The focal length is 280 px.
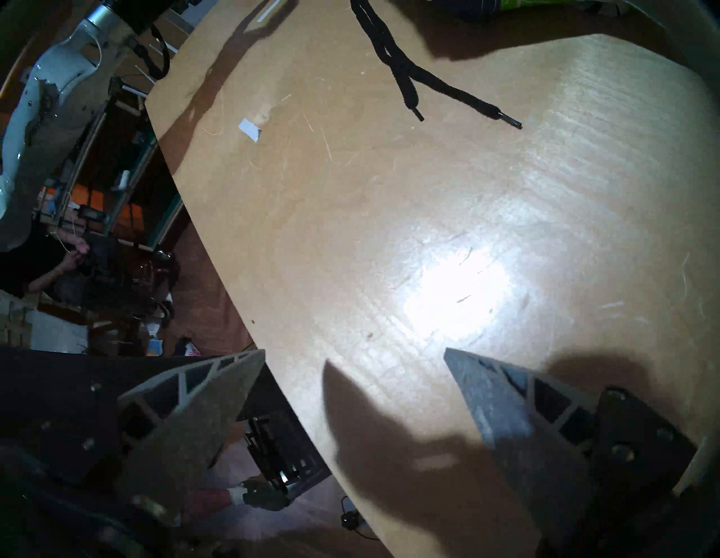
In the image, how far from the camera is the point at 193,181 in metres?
0.270

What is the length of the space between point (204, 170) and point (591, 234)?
1.025 ft

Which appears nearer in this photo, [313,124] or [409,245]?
[409,245]

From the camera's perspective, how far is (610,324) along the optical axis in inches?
3.51

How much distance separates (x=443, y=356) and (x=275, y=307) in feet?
0.356

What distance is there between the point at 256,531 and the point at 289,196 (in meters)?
1.524

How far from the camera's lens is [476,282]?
0.387ft

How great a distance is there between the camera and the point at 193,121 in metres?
0.308

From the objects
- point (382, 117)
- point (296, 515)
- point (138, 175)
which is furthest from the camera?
point (138, 175)

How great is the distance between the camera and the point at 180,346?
149.6 centimetres

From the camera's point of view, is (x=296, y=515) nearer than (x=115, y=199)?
Yes

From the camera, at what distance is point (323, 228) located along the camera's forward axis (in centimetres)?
16.7

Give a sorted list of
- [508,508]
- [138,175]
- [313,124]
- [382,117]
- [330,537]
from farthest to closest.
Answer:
[138,175] > [330,537] > [313,124] > [382,117] > [508,508]

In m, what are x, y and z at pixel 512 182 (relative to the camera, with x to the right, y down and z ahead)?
(0.071, -0.043, 0.117)

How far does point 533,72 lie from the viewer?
118mm

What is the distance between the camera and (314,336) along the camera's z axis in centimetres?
15.6

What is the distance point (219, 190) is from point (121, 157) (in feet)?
5.751

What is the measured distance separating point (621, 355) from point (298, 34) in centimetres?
34.0

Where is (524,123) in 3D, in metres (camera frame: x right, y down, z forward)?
(0.081, -0.074, 0.118)

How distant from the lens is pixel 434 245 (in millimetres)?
131

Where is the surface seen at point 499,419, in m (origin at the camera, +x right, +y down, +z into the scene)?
(0.042, 0.041, 0.074)

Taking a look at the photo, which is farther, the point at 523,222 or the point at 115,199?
the point at 115,199

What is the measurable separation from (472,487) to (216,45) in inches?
22.29
